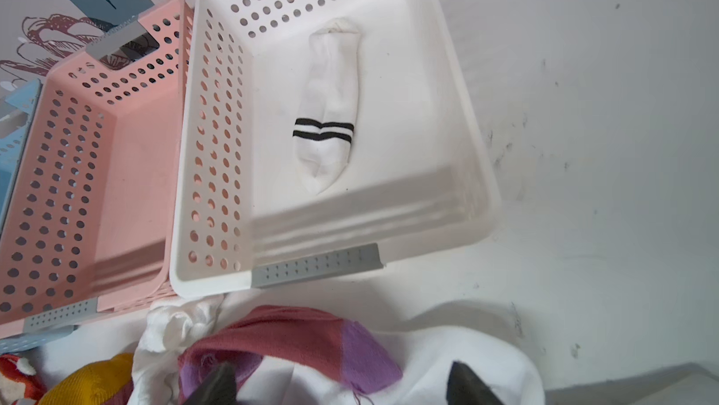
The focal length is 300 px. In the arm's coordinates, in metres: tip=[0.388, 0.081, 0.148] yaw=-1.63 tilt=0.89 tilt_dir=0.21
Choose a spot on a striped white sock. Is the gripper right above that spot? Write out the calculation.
Striped white sock: pixel (324, 128)
Where the gripper would land: (393, 359)
Offset right in the image ≈ -0.053 m
Offset up in the image ≈ 0.177 m
Image right, in the arm's axes = (cos(yaw), sin(yaw)) = (cos(-1.63), sin(-1.63)) = (-0.059, -0.998)
Image up, in the arm's axes = (-sin(yaw), cos(yaw)) = (0.998, -0.059)
Move = offset right × image right + offset up × image up = -0.053 × (-0.059, -0.998) + 0.177 × (0.998, -0.059) = (0.180, 0.042) m
New position = tip + move = (0.388, 0.081) + (0.180, 0.042) = (0.568, 0.123) m
Length of the move = √(0.180² + 0.042²) = 0.185 m
Lined up (within 0.02 m)? 0.185 ≥ 0.02, so no
